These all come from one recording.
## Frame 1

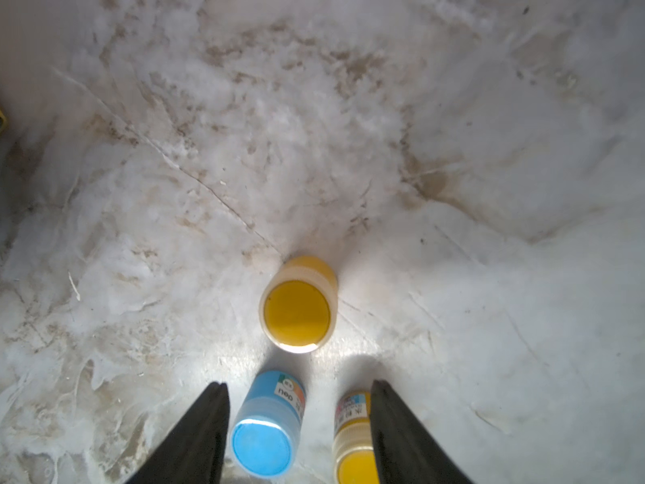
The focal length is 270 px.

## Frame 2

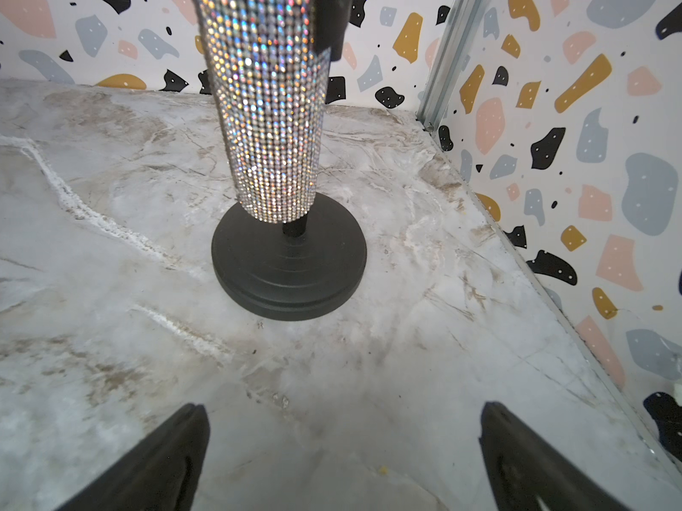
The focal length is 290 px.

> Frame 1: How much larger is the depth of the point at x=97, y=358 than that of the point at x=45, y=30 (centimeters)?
about 3.5 cm
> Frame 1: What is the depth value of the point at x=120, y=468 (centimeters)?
about 18.2 cm
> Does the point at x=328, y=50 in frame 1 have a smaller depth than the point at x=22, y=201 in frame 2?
yes
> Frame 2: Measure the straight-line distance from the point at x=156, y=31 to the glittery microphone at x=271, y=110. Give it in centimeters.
about 36.7 cm
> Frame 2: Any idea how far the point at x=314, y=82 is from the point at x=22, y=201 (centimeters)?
about 25.2 cm
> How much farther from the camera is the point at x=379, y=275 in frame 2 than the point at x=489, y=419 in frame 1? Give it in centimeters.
7.1 cm
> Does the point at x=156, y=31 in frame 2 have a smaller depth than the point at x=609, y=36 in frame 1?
no
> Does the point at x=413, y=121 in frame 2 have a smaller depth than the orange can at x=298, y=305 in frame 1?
no
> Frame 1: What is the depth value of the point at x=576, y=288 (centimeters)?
about 13.7 cm
